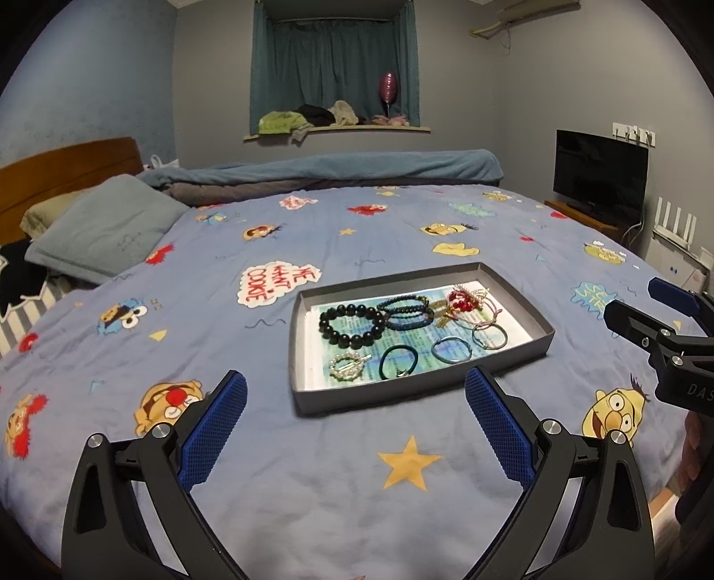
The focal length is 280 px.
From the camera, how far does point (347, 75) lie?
218.6 cm

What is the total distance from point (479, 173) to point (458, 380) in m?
1.257

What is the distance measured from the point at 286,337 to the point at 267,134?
2.159 meters

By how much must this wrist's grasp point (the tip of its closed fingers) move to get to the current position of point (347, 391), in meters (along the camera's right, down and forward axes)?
(-0.008, 0.053, 0.106)

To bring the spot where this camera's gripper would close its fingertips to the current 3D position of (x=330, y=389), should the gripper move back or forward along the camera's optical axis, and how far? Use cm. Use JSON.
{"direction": "forward", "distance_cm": 10.2}

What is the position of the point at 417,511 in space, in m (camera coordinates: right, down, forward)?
(0.048, 0.169, 0.161)

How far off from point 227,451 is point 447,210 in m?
0.843

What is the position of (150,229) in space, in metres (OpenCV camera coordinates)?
(-0.692, -0.220, 0.712)

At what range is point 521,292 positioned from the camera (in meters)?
0.388

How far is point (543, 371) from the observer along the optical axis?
247mm

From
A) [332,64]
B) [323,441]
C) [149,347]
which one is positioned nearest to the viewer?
[323,441]

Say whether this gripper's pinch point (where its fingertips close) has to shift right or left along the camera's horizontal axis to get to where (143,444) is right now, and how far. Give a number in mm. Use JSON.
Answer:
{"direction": "left", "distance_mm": 61}

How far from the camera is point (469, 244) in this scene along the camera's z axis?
22.40 inches

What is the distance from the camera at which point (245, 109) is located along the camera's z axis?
1771mm

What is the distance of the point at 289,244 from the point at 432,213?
44.0cm

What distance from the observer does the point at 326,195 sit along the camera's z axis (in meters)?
1.043

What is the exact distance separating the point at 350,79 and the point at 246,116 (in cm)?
121.5

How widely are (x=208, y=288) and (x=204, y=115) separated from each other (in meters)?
2.208

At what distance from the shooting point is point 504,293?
1.171ft

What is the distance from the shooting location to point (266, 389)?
10.79 inches

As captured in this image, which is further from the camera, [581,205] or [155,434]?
[581,205]

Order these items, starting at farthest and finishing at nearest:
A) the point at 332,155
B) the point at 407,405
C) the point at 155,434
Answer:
the point at 332,155
the point at 407,405
the point at 155,434

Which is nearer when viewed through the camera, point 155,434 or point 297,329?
point 155,434

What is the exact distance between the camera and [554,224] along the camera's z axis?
69.2cm

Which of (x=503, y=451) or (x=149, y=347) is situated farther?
(x=149, y=347)

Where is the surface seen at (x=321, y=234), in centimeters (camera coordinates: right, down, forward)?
(-8.6, -14.9, 67.2)

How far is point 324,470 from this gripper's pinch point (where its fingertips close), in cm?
12.9
